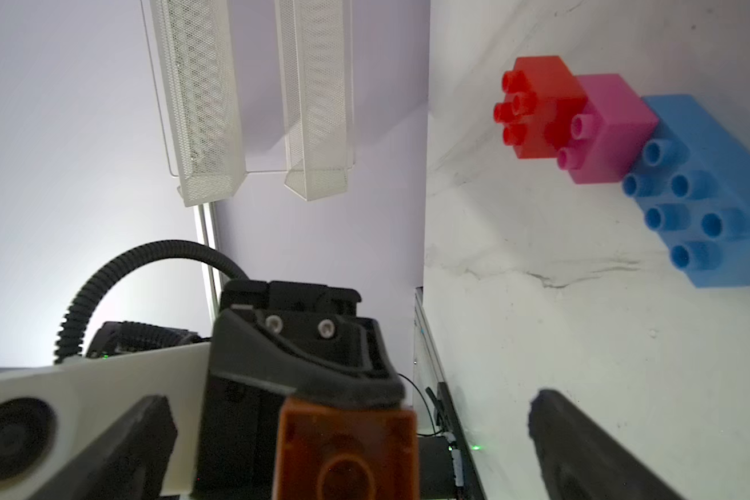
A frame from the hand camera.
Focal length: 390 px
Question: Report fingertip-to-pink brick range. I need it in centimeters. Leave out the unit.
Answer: 13.1

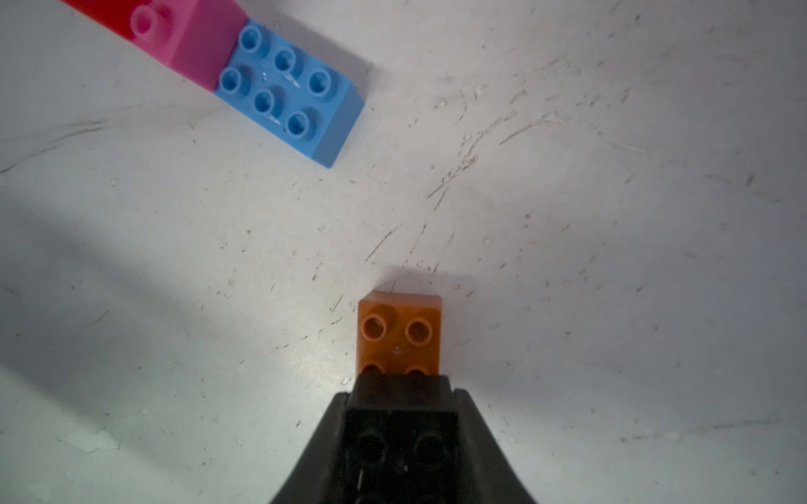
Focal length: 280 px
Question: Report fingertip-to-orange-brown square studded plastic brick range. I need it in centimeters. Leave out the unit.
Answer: 2.7

